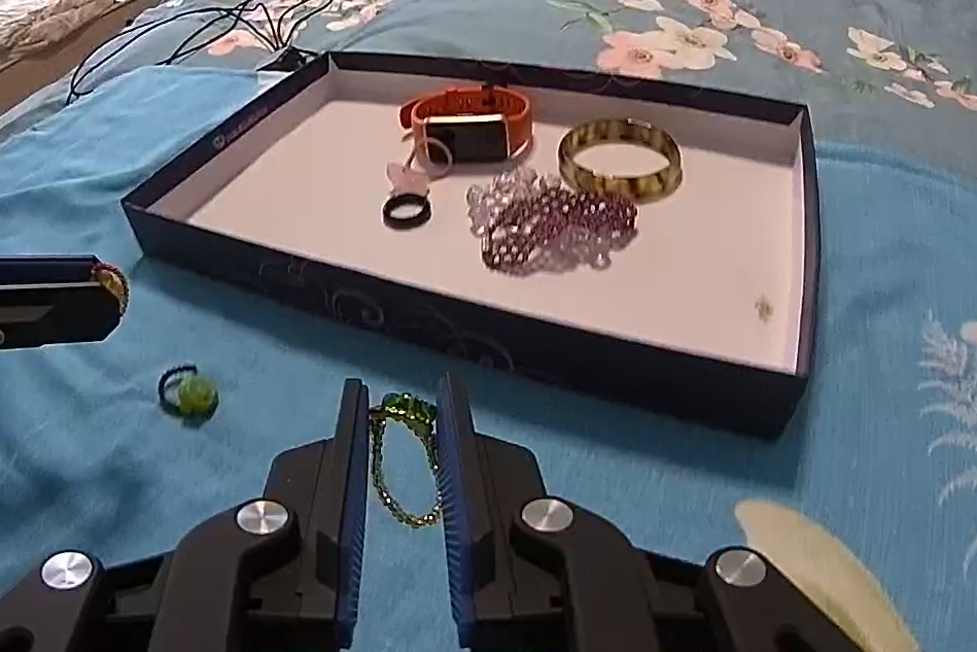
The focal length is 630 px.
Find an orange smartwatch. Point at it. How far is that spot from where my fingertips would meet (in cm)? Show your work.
Where the fingertips would meet: pixel (402, 417), depth: about 12.9 cm
Orange smartwatch: pixel (459, 127), depth: about 31.3 cm
Forward = object depth - fingertip depth = 31.3 - 12.9 = 18.4 cm
Right of the fingertips: about 3.0 cm
Down from the fingertips: about -9.4 cm
Distance = sqrt(forward^2 + right^2 + down^2) = sqrt(18.4^2 + 3.0^2 + (-9.4)^2) = 20.9 cm
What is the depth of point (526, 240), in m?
0.256
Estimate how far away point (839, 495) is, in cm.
14.8
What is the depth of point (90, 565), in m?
0.066
